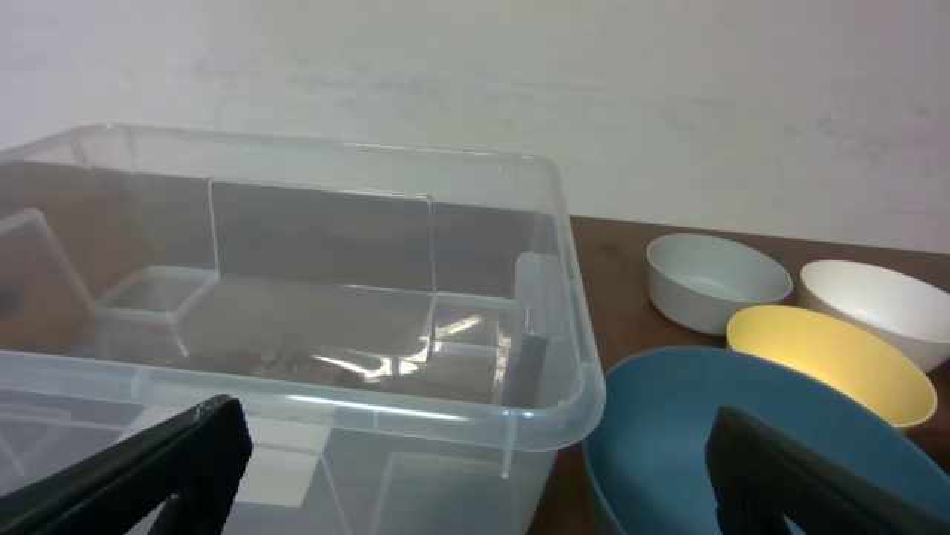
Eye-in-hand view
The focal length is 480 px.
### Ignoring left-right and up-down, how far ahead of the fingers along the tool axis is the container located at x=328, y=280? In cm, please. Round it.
33 centimeters

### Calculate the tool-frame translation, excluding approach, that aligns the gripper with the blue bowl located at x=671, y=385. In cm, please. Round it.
13 centimeters to the right / 12 centimeters down

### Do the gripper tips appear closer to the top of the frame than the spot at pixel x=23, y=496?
yes

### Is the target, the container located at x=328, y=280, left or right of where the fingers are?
left

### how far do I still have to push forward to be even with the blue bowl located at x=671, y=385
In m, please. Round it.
0.17 meters

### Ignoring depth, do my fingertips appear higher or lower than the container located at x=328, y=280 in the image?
lower

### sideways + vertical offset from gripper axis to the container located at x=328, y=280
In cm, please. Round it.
14 centimeters to the left / 13 centimeters down

